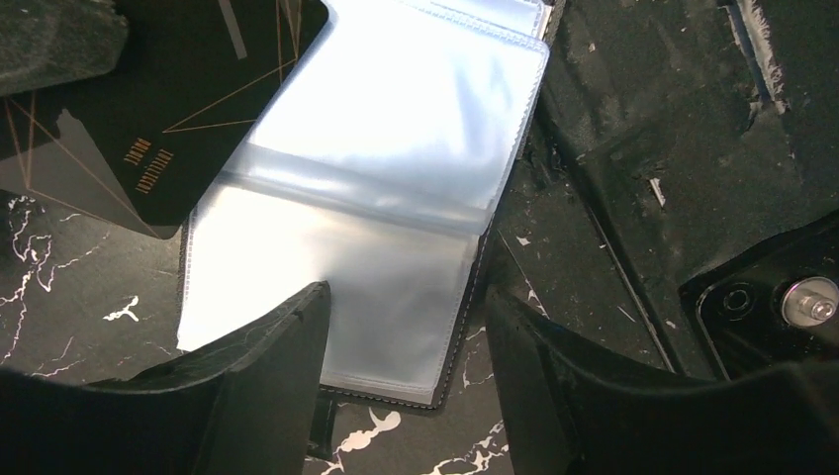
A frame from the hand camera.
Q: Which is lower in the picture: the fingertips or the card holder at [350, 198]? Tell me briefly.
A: In the picture, the fingertips appear lower than the card holder at [350, 198].
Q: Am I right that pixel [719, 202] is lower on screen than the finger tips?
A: No.
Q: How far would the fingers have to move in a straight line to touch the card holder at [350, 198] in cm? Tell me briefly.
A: 3.8 centimeters.
